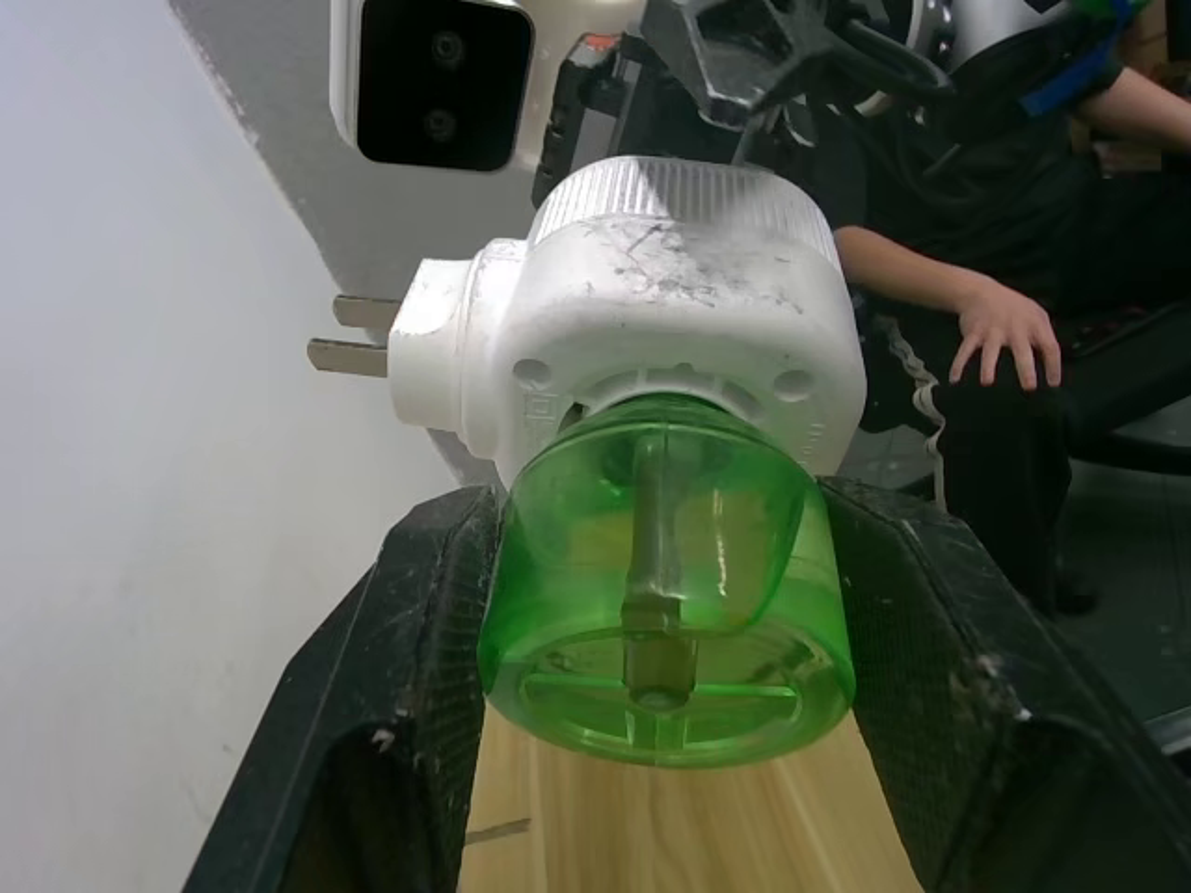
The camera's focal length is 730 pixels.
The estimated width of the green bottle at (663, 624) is 0.04 m.
